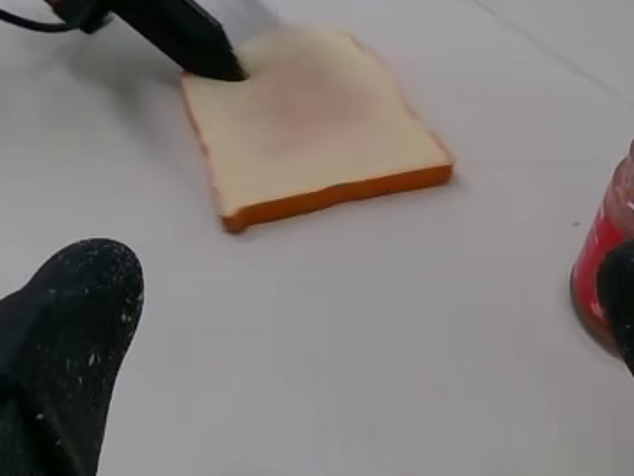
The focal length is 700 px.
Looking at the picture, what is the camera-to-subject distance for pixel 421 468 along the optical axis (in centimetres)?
24.0

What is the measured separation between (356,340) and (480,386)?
0.160ft

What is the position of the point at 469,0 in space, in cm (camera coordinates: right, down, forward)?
(9.9, -15.3, 44.9)

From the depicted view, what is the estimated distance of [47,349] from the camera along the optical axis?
0.073 metres

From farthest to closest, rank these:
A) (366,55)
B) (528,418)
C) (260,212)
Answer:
(366,55) > (260,212) > (528,418)

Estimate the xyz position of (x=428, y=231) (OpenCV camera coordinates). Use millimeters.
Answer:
(49, -3, 311)

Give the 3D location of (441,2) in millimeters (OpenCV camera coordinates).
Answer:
(80, -151, 446)

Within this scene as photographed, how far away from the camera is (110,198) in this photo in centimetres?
32.0

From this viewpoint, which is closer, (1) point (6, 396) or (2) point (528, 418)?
(1) point (6, 396)

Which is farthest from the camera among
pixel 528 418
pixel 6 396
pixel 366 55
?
pixel 366 55

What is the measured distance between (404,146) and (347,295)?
0.096 m

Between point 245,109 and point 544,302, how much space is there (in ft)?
0.579

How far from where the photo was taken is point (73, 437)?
0.245 feet

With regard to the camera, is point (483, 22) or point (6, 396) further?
point (483, 22)

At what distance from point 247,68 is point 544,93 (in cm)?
16.3

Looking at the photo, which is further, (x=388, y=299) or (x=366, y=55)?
(x=366, y=55)

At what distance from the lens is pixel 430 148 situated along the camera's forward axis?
0.344m

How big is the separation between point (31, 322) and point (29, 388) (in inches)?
0.41

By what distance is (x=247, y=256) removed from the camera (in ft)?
0.978

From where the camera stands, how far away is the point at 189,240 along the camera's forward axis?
30.3 centimetres

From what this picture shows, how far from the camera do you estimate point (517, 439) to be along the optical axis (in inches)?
9.74

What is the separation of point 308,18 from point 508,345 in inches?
9.77

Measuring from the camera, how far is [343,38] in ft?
1.351
